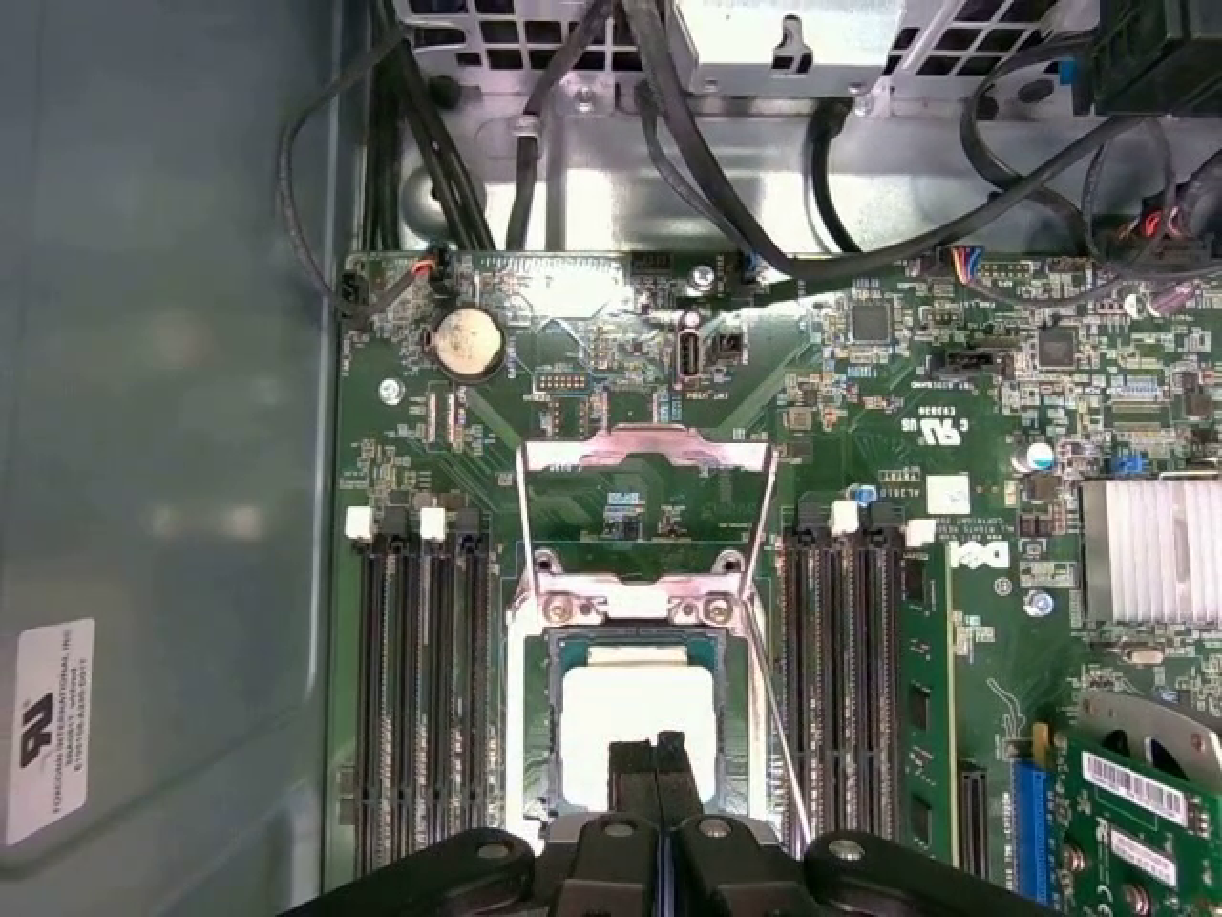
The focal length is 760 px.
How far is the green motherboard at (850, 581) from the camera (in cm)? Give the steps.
Physical size ≈ 25.5 cm
Edges: (334, 571), (1206, 589)
Size in the image = sqrt((1206 - 334)^2 + (589 - 571)^2) = 872 px
Depth = focal length * physical size / size in the image = 760 * 25.5 / 872 = 22.2 cm
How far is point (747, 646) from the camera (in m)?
0.221
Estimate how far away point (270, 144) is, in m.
0.186
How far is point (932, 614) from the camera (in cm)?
20.0
